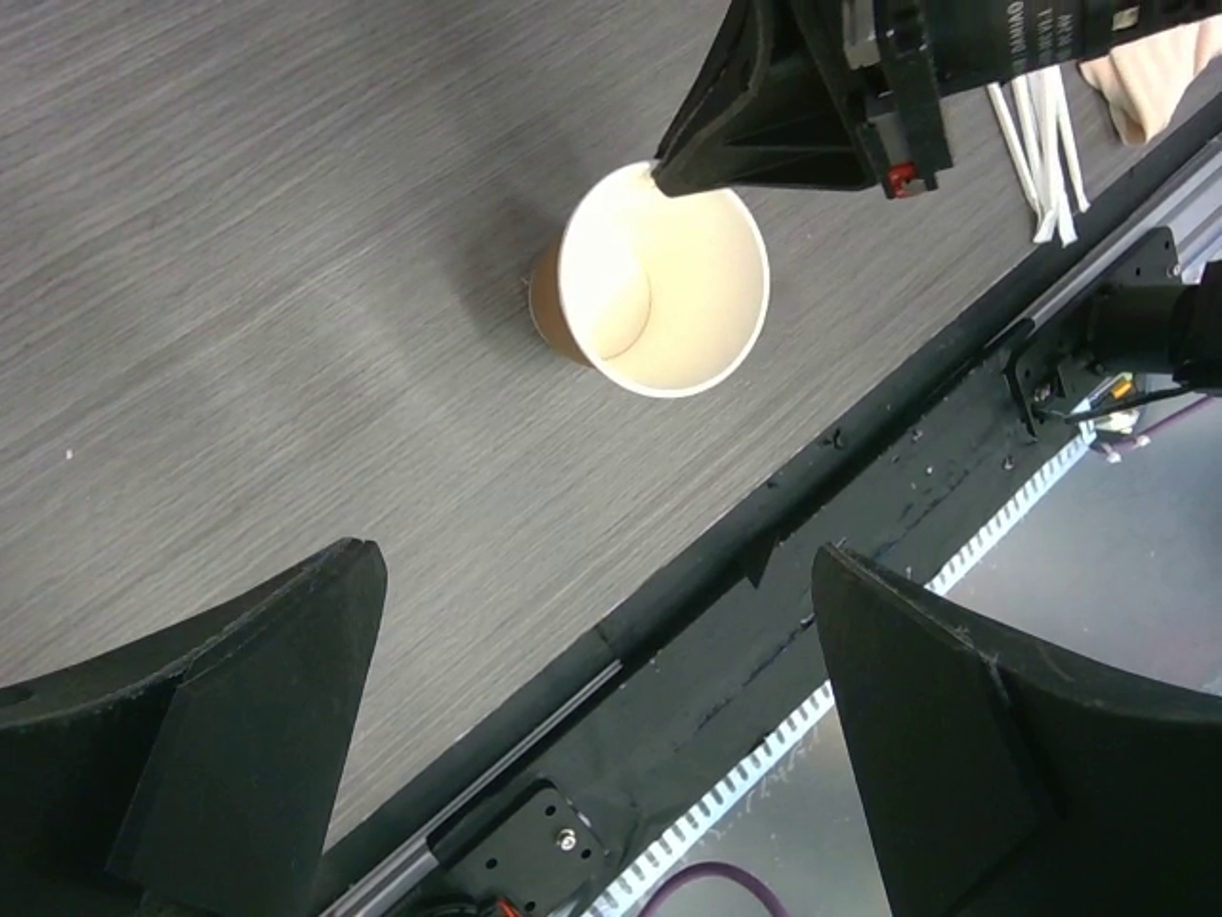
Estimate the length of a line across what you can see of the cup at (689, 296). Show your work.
Actual size ≈ 8.6 cm
Edge pixels: (566, 229), (757, 333)
Size in pixels = √((757 - 566)² + (333 - 229)²) = 217 px
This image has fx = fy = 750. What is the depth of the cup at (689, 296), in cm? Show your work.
Distance = focal length · actual size / size in pixels = 750 · 8.6 / 217 = 29.7 cm
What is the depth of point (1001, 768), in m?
0.079
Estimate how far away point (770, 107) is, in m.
0.230
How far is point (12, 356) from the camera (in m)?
0.279
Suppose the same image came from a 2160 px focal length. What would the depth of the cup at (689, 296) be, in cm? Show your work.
Distance = focal length · actual size / size in pixels = 2160 · 8.6 / 217 = 85.6 cm
